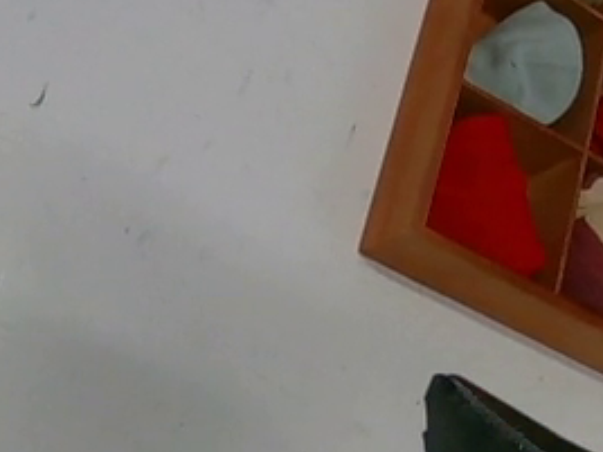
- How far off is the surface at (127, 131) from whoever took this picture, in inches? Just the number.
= 16.4
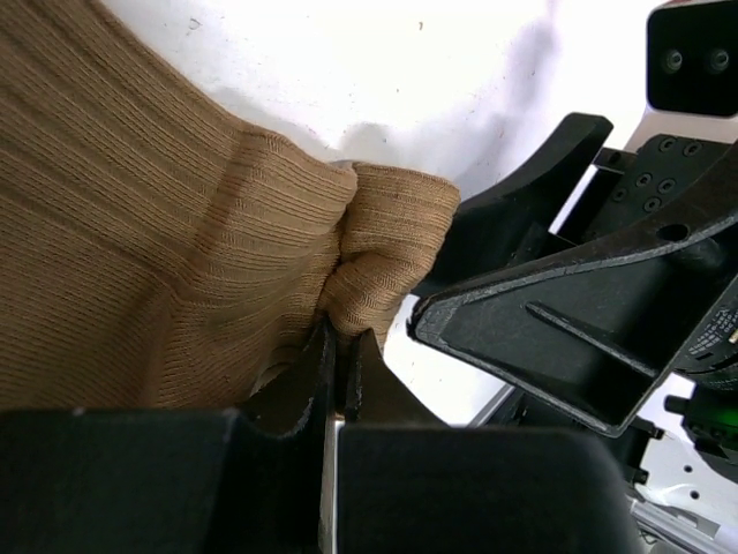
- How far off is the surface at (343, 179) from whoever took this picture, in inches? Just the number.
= 5.2
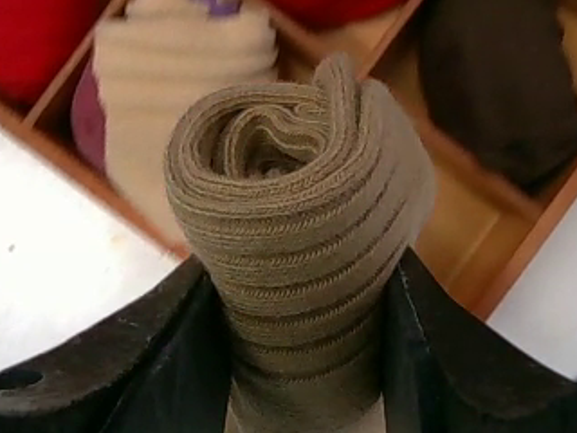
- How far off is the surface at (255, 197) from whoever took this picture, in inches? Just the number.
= 4.3
